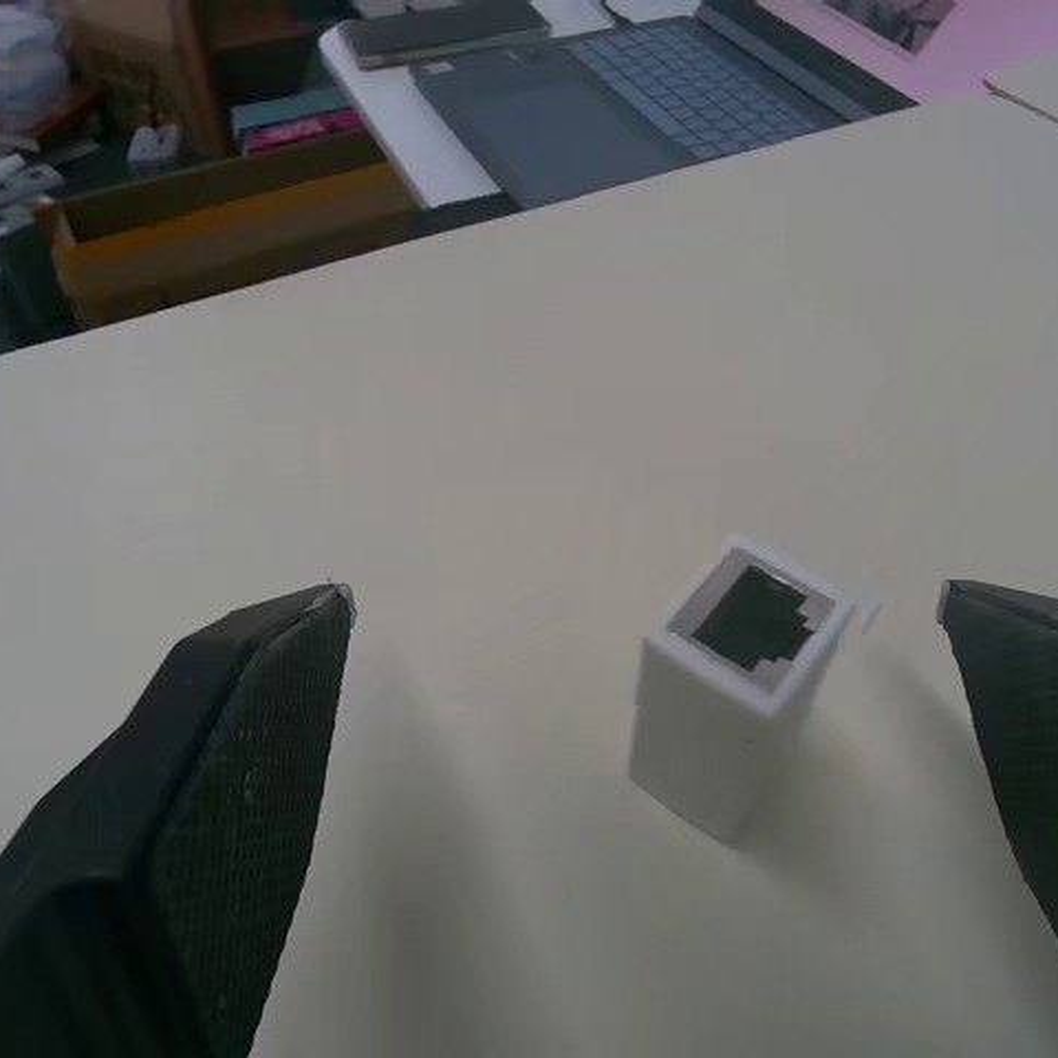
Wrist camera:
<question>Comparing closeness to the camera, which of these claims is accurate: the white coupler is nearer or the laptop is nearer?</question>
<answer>the white coupler is nearer</answer>
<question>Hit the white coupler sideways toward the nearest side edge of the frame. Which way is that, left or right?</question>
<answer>right</answer>
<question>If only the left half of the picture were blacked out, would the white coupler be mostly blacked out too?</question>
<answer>no</answer>
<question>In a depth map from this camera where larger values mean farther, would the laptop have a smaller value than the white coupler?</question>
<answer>no</answer>
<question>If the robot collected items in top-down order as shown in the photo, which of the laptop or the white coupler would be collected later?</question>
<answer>the white coupler</answer>
